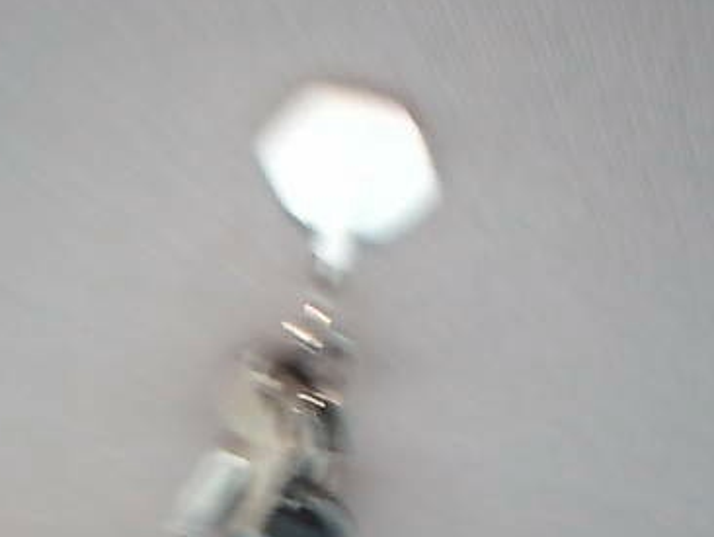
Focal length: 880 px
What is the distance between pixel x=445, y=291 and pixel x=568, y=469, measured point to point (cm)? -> 7.3 centimetres
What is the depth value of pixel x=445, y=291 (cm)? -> Approximately 19.1 centimetres.
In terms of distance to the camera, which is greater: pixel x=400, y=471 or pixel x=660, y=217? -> I'd go with pixel x=400, y=471.
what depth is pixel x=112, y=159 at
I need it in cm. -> 17.6 centimetres.
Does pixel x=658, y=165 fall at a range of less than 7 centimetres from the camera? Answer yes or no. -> no
